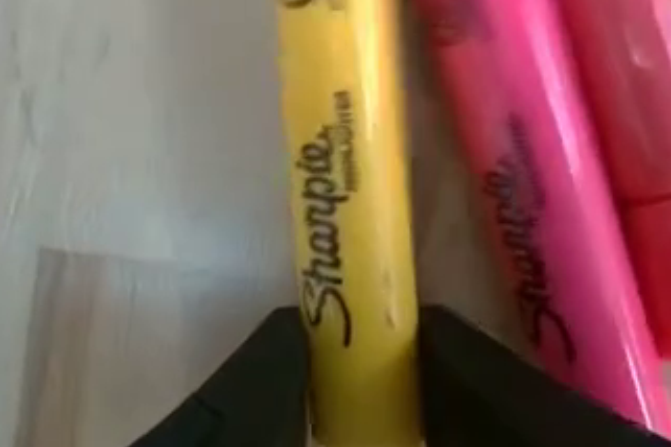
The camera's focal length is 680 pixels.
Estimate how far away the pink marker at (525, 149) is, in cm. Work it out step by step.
Physical size ≈ 1.7 cm
Edge pixels: (471, 166), (590, 131)
Size in pixels = √((590 - 471)² + (166 - 131)²) = 124 px
Distance from the camera = focal length × physical size / size in pixels = 680 × 1.7 / 124 = 9.3 cm
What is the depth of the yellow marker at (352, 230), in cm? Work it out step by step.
Physical size ≈ 1.5 cm
Edge pixels: (297, 235), (407, 227)
Size in pixels = √((407 - 297)² + (235 - 227)²) = 110 px
Distance from the camera = focal length × physical size / size in pixels = 680 × 1.5 / 110 = 9.3 cm
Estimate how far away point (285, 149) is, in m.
0.101
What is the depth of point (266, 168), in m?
0.101
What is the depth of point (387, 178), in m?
0.092
